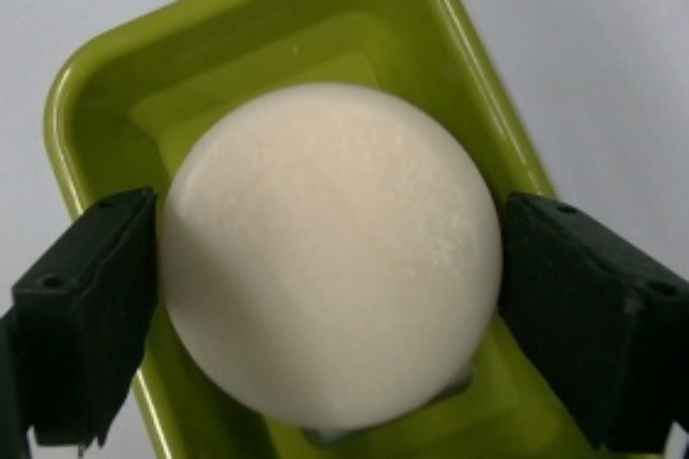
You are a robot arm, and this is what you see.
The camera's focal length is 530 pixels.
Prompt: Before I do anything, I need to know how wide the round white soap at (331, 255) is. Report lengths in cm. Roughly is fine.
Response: 5 cm

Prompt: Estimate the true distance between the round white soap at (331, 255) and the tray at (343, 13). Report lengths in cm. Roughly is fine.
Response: 7 cm

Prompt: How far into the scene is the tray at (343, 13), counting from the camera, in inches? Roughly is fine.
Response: 5 in

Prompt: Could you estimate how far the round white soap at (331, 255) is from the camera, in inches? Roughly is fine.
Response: 3 in

